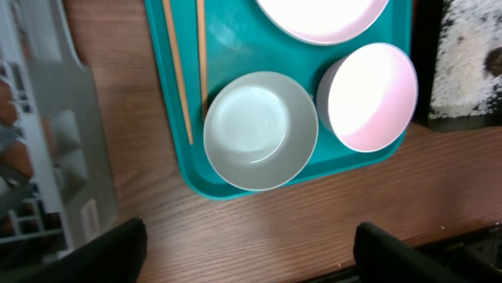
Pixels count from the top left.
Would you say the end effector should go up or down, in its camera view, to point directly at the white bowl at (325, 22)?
up

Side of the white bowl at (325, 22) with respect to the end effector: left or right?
right

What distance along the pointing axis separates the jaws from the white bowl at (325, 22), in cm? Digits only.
25.1

